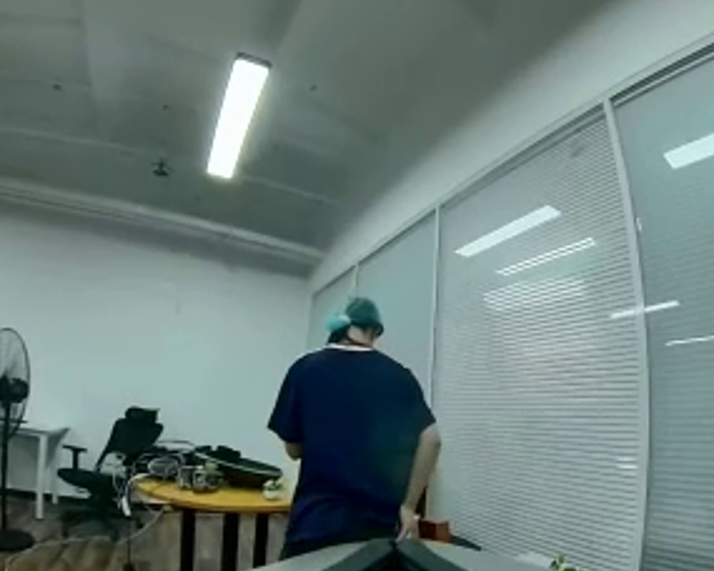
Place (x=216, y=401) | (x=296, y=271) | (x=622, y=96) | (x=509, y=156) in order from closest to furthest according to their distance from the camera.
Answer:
(x=622, y=96), (x=509, y=156), (x=216, y=401), (x=296, y=271)

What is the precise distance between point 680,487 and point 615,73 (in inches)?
57.94

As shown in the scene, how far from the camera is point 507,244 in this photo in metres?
1.581

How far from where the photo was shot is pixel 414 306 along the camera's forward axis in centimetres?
212.5

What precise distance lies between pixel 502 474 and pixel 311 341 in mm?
2575

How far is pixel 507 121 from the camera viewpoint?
175.5 centimetres

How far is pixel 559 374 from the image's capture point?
1.169 metres

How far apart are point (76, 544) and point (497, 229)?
126.80 inches

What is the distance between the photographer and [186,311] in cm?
351.9

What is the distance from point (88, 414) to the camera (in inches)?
113.81

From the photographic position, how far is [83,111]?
3.203 metres

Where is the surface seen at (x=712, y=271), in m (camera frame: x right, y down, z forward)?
(0.964, -0.083, 0.793)

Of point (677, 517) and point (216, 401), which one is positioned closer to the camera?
point (677, 517)

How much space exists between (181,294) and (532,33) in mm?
3424

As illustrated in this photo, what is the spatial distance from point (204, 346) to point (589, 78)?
11.428 feet

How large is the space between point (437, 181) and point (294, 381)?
1.606 metres

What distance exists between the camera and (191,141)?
3.612 meters

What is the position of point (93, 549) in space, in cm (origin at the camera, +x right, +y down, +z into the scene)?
(-182.2, 164.6, 189.8)

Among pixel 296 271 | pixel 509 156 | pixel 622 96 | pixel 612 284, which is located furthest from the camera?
pixel 296 271

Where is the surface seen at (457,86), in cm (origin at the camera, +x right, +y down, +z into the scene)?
(59.7, -127.1, 227.3)

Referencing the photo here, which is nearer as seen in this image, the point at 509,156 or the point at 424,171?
the point at 509,156

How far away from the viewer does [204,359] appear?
3.420 meters

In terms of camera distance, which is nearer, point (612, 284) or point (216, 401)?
point (612, 284)
